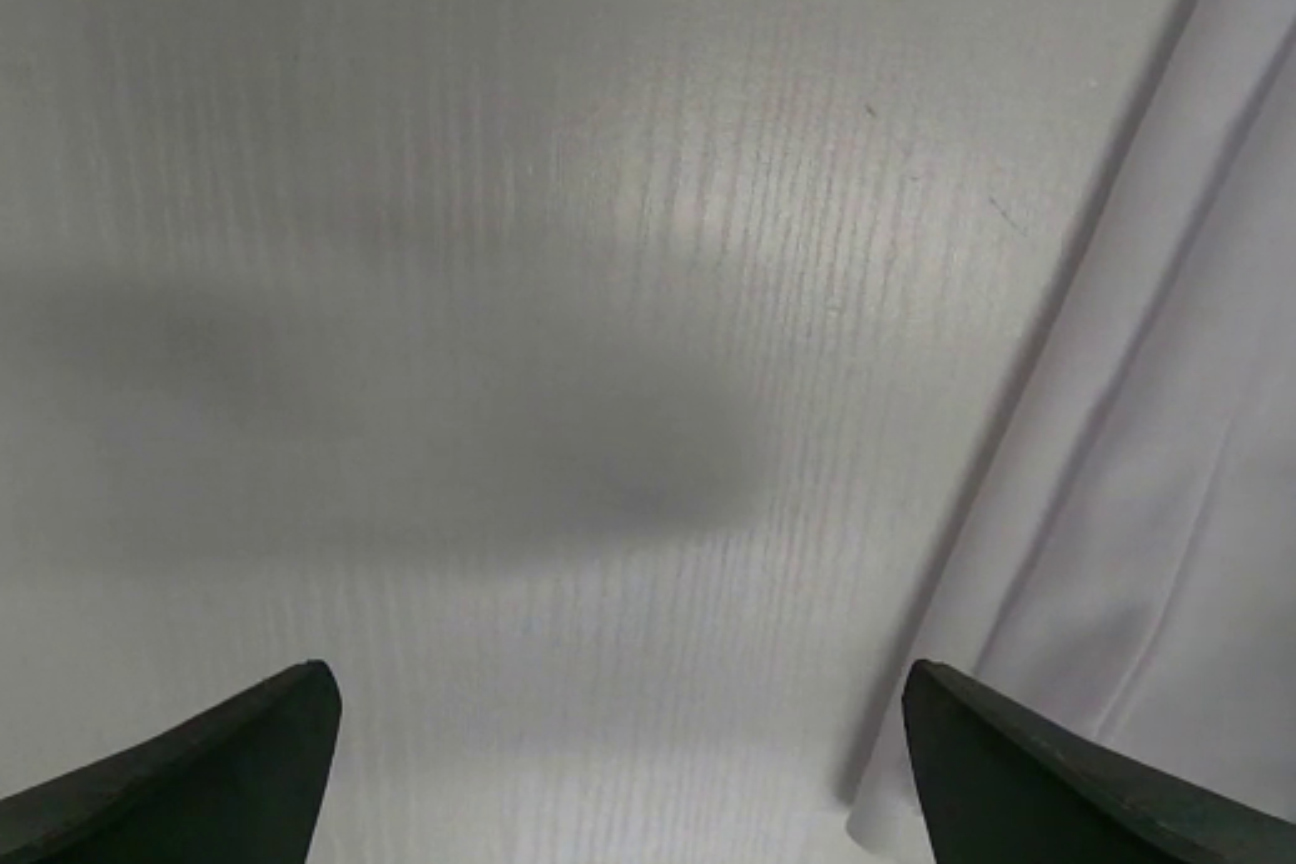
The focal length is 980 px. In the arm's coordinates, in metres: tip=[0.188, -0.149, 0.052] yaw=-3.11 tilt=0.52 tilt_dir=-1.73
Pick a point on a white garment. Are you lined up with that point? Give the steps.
White garment: pixel (1222, 458)
Going straight down, the gripper lands at: (594, 577)
Error right in the picture ≈ 0.125 m
Error up in the picture ≈ 0.021 m
Picture right, in the arm's axes = (cos(yaw), sin(yaw)) = (cos(-3.11), sin(-3.11)) = (-1.000, -0.032)
Picture up, in the arm's axes = (-sin(yaw), cos(yaw)) = (0.032, -1.000)
Move = error right * picture right + error up * picture up = 0.125 * (-1.000, -0.032) + 0.021 * (0.032, -1.000) = (-0.124, -0.025) m
Target = tip + move = (0.188, -0.149) + (-0.124, -0.025) = (0.064, -0.174) m
Distance to move = sqrt((-0.124)^2 + (-0.025)^2) = 0.126 m
Lined up (within 0.02 m)? 0.126 >= 0.02, so no
